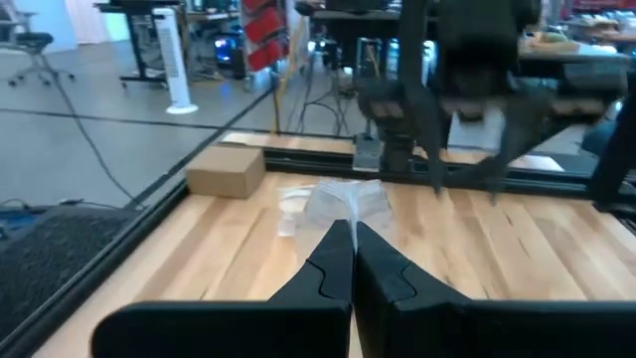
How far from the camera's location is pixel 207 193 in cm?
56.5

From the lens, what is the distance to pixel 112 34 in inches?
183.90

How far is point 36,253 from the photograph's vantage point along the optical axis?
0.647 metres

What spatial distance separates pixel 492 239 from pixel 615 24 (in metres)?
4.678

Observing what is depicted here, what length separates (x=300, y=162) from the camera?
2.137 ft

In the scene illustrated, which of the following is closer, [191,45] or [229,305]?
[229,305]

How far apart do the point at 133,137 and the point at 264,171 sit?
2.659 meters

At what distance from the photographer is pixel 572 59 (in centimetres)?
80.8

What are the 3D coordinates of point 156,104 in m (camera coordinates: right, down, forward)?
(-1.852, -0.871, 3.611)

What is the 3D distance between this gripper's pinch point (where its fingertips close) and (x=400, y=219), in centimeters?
42.5

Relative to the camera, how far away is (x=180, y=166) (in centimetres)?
233.7

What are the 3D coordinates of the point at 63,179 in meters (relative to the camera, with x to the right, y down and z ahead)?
(-1.763, -0.018, 2.179)

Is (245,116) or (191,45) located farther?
(191,45)

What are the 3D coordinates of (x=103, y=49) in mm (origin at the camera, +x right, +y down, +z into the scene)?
(-3344, -2049, 4911)

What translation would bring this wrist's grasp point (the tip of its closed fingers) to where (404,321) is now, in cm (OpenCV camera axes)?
(0.4, 0.5, -5.5)

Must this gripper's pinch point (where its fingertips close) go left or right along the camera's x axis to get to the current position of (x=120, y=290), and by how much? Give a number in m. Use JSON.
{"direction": "left", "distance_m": 0.251}

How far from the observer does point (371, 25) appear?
0.879m

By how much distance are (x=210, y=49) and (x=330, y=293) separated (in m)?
5.215

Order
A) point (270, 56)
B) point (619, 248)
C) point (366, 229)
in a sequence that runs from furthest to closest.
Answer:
point (270, 56), point (619, 248), point (366, 229)

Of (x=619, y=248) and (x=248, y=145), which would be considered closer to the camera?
(x=619, y=248)

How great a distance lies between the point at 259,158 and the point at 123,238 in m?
0.260

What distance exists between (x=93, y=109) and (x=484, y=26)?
4163 millimetres

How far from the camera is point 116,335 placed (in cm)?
3.5

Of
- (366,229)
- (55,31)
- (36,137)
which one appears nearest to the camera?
(366,229)

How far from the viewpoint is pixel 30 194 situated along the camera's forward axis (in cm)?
201.4

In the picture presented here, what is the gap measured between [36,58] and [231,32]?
104.23 inches

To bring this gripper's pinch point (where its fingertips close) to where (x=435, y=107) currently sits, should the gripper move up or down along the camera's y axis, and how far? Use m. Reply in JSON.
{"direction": "up", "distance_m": 0.079}
